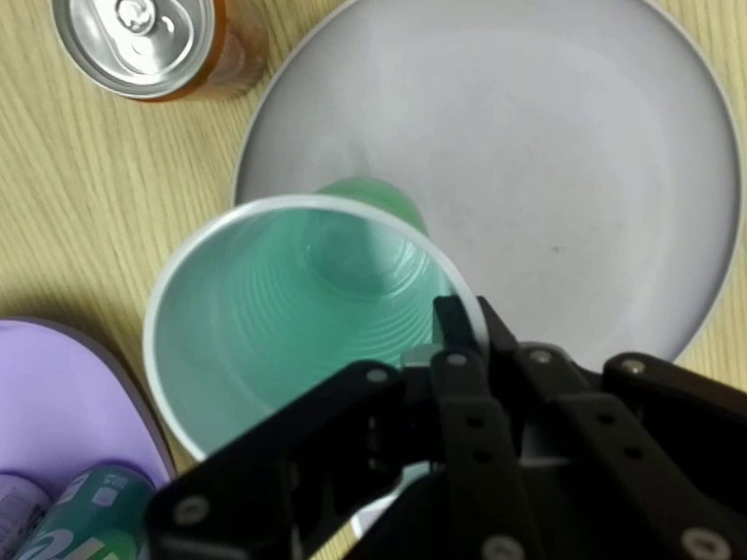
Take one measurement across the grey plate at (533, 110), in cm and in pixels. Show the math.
Actual size ≈ 24.7 cm
Edges: (305, 38), (735, 243)
Size in the image = sqrt((735 - 305)^2 + (243 - 38)^2) = 476 px
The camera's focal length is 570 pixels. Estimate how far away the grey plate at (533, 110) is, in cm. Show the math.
Depth = focal length * actual size / size in the image = 570 * 24.7 / 476 = 29.6 cm
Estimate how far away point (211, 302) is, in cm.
18.9
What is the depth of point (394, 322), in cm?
25.1
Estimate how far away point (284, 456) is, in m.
0.096
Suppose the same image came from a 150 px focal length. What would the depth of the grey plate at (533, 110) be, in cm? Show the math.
Depth = focal length * actual size / size in the image = 150 * 24.7 / 476 = 7.8 cm
